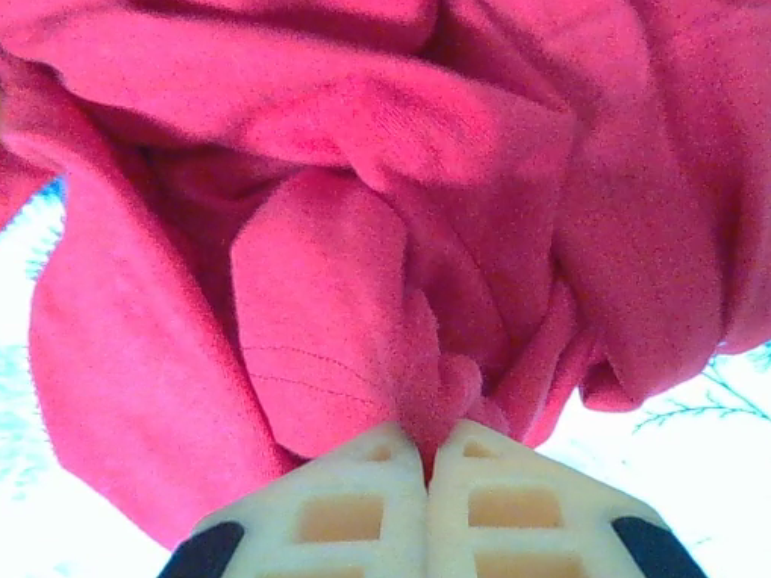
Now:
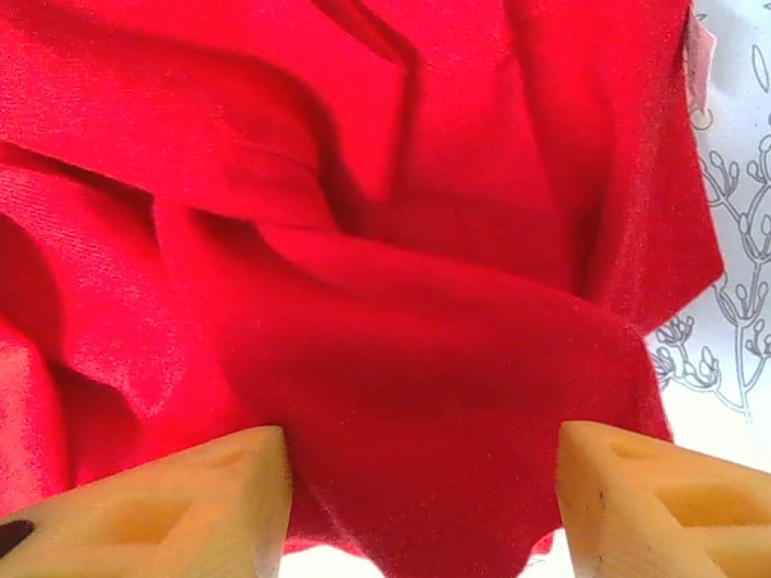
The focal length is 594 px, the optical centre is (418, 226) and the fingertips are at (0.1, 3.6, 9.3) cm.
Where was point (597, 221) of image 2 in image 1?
[732, 227]
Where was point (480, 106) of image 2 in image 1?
[634, 135]
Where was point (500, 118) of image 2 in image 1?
[650, 144]
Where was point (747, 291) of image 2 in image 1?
out of view
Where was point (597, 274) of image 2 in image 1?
[737, 271]
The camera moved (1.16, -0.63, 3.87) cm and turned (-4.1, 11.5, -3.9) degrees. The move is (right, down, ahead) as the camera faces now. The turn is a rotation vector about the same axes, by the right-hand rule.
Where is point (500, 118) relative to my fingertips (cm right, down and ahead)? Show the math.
Same point in image 1: (650, 144)
Lens distortion: too large to triangulate
Depth ≈ 12.6 cm
Right of the camera = (x - centre x) * depth / focal length = (500 - 418) * 12.6 / 594 = 1.7 cm
Down from the camera = (y - centre y) * depth / focal length = (118 - 226) * 12.6 / 594 = -2.3 cm
From the fingertips = (right, down, depth) - fingertips = (1.7, -2.3, 12.6) - (0.1, 3.6, 9.3) = (1.6, -5.9, 3.3) cm
Between the fingers? no
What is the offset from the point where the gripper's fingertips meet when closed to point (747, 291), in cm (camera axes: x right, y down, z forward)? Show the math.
Same point in image 1: out of view, so can't triangulate
Depth ≈ 17.2 cm
Right of the camera ≈ 9.7 cm
Down from the camera ≈ 1.9 cm
From the fingertips = (right, down, depth) - fingertips = (9.7, 1.9, 17.2) - (0.1, 3.6, 9.3) = (9.6, -1.7, 7.9) cm
Between the fingers? no
